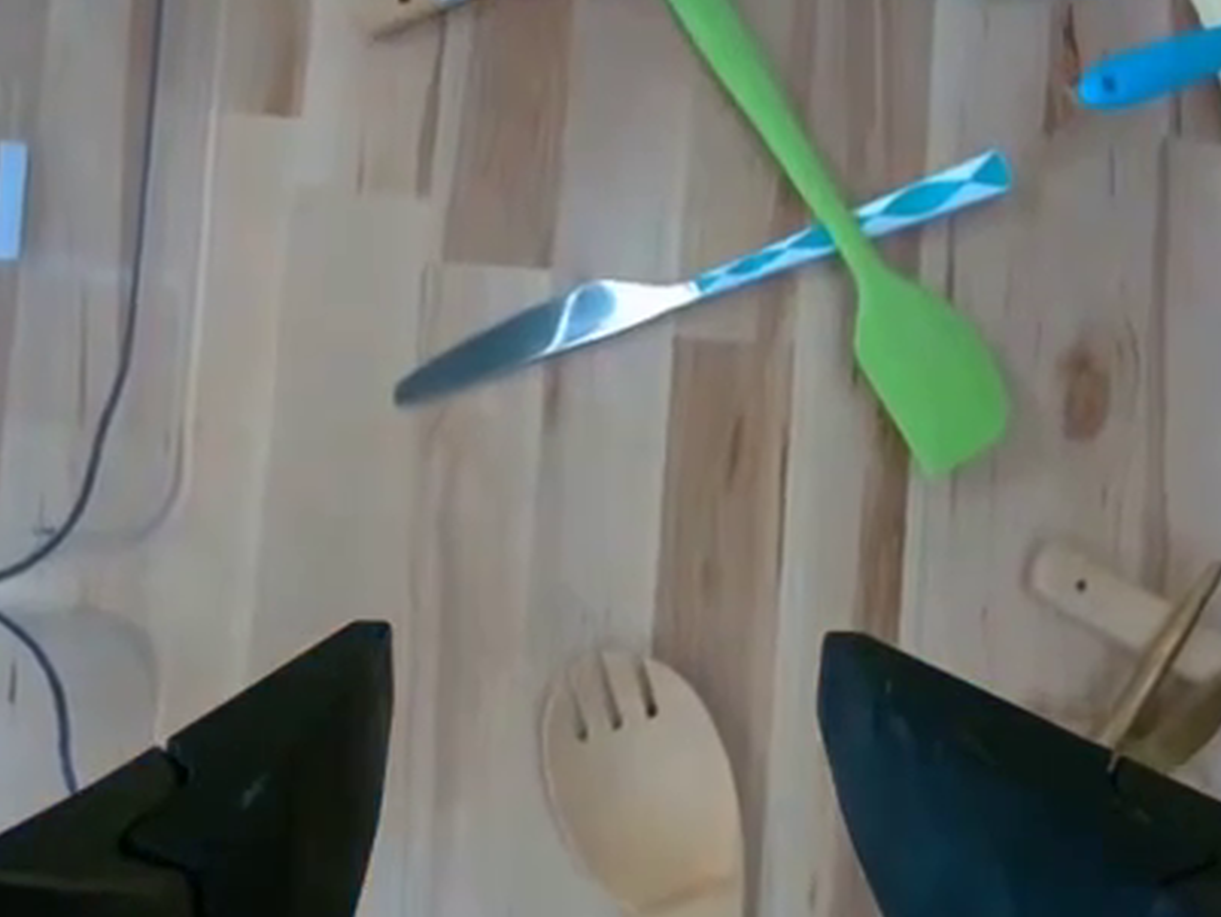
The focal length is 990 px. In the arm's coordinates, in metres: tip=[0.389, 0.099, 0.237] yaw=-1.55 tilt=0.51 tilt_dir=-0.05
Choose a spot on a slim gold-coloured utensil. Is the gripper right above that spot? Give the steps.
Slim gold-coloured utensil: pixel (1176, 739)
Going straight down, the gripper lands at: (530, 681)
Offset right in the picture ≈ 0.229 m
Offset up in the picture ≈ -0.021 m
Picture right, in the arm's axes = (cos(yaw), sin(yaw)) = (cos(-1.55), sin(-1.55)) = (0.021, -1.000)
Picture up, in the arm's axes = (-sin(yaw), cos(yaw)) = (1.000, 0.021)
Move = offset right · picture right + offset up · picture up = 0.229 · (0.021, -1.000) + (-0.021) · (1.000, 0.021) = (-0.016, -0.229) m
Target = tip + move = (0.389, 0.099) + (-0.016, -0.229) = (0.373, -0.130) m
Length of the move = √((-0.016)² + (-0.229)²) = 0.230 m
Lined up (within 0.02 m)? 0.230 ≥ 0.02, so no
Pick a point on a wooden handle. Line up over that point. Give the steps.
Wooden handle: pixel (1076, 584)
Going straight down, the gripper lands at: (530, 681)
Offset right in the picture ≈ 0.193 m
Offset up in the picture ≈ 0.033 m
Picture right, in the arm's axes = (cos(yaw), sin(yaw)) = (cos(-1.55), sin(-1.55)) = (0.021, -1.000)
Picture up, in the arm's axes = (-sin(yaw), cos(yaw)) = (1.000, 0.021)
Move = offset right · picture right + offset up · picture up = 0.193 · (0.021, -1.000) + 0.033 · (1.000, 0.021) = (0.037, -0.192) m
Target = tip + move = (0.389, 0.099) + (0.037, -0.192) = (0.426, -0.093) m
Length of the move = √(0.037² + (-0.192)²) = 0.196 m
Lined up to begin with (within 0.02 m)? 0.196 ≥ 0.02, so no
